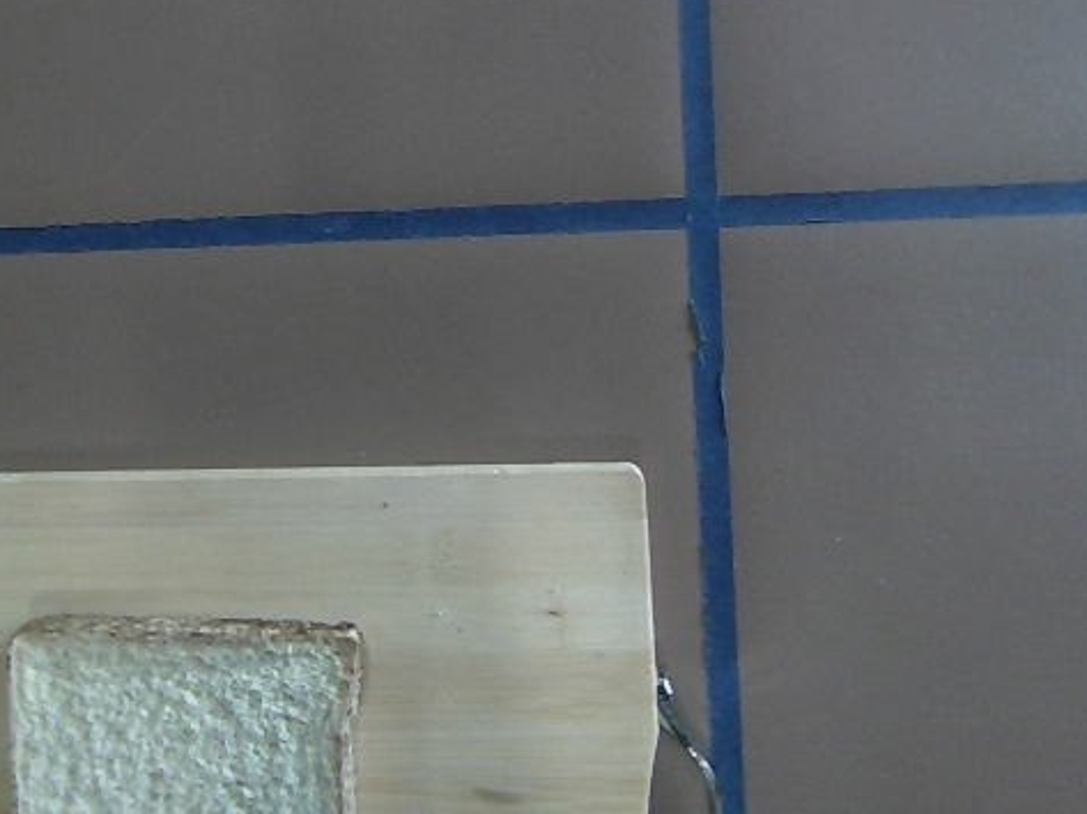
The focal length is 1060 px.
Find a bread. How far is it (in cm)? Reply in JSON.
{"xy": [143, 716], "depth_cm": 33.4}
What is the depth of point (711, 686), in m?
0.34
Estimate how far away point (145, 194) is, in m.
0.36
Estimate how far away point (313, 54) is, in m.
0.36
